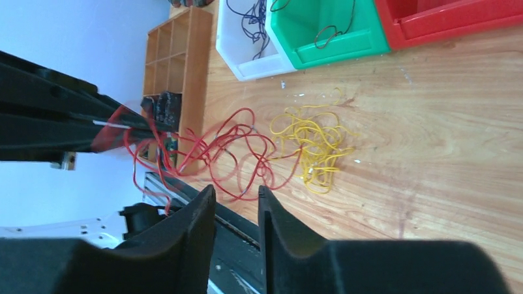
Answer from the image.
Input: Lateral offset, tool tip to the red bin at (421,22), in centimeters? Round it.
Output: 15 cm right to line up with the red bin at (421,22).
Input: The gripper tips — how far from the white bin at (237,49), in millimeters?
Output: Approximately 339 mm.
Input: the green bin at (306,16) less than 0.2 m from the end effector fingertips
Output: No.
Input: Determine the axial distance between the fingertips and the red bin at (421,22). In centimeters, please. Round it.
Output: The red bin at (421,22) is 16 cm ahead.
